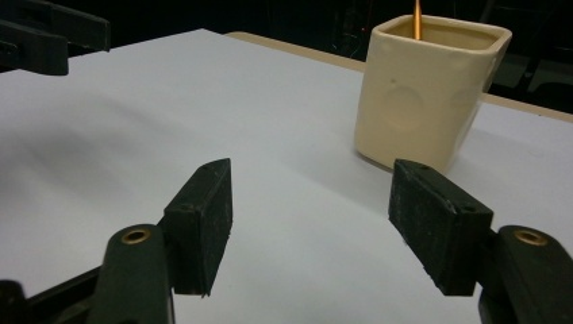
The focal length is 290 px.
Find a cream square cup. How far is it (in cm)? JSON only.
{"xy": [429, 76], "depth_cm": 19.1}
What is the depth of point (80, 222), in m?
0.207
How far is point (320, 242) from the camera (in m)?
0.197
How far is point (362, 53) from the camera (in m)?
2.009
